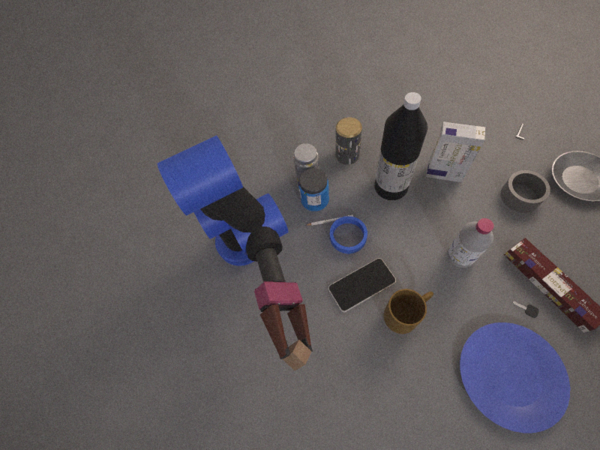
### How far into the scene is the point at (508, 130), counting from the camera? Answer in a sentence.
It's 101.9 cm away.

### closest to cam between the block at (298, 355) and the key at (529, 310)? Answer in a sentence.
The block is the nearer one.

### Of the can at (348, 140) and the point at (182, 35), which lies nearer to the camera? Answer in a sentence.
The nearer one is the can at (348, 140).

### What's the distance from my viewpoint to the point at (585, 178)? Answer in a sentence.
It's 92.9 cm away.

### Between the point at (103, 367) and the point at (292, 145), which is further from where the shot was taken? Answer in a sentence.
The point at (292, 145) is deeper.

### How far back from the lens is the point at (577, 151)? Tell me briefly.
Around 94.4 cm.

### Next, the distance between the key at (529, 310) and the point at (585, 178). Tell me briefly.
Just about 39.9 cm.

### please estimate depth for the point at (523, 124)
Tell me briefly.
Approximately 101.8 cm.

